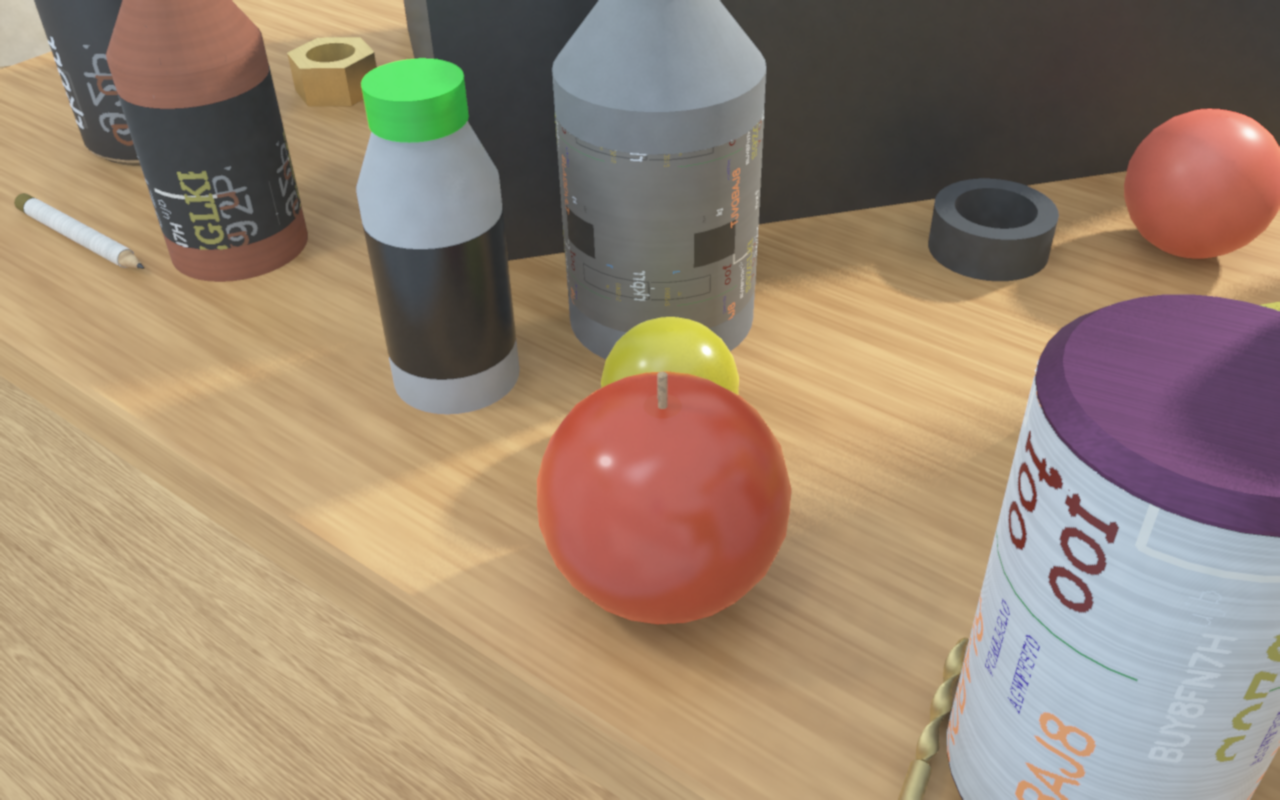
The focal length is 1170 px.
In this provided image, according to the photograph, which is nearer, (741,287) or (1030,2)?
(741,287)

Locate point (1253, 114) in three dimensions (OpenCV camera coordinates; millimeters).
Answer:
(272, -127, 517)

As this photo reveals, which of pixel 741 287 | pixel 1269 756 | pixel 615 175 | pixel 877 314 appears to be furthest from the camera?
pixel 877 314

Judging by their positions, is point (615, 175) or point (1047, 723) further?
point (615, 175)

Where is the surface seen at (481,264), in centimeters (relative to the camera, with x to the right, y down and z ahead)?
(-5.0, -4.3, 36.8)

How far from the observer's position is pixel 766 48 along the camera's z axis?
0.442 m

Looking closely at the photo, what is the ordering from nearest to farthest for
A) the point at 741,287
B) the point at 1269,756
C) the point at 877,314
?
the point at 1269,756
the point at 741,287
the point at 877,314

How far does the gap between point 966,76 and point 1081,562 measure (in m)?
0.310

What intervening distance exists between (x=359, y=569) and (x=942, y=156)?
0.979ft

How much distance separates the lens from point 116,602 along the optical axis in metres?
1.339

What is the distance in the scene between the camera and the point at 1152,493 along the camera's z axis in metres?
0.192

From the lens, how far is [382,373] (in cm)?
41.6

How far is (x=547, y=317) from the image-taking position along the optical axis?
1.447ft

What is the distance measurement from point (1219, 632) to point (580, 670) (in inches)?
6.47

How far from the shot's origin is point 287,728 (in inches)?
47.32

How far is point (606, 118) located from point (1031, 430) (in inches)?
7.38

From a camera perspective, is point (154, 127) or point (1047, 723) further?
point (154, 127)

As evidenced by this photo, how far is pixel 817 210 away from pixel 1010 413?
0.141m

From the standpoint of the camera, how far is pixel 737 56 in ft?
1.189

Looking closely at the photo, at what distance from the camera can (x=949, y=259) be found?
0.459 meters

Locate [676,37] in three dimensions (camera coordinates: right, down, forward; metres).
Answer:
(0.011, -0.109, 0.352)

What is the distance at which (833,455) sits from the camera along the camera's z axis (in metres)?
0.378

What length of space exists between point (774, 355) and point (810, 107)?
0.361 feet
